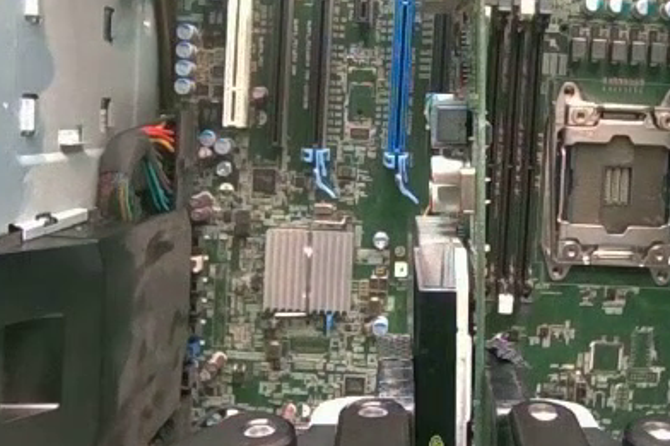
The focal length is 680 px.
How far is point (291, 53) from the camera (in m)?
0.343
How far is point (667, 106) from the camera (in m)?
0.349
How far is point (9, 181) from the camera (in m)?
0.214
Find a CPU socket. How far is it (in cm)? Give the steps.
Location: (614, 180)
Endpoints: (613, 265), (618, 105)
Span in the image = √((618 − 613)² + (265 − 105)²) = 160 px
Real span ≈ 8.3 cm
Distance = focal length × real span ÷ span in the image = 680 × 8.3 ÷ 160 = 35.3 cm
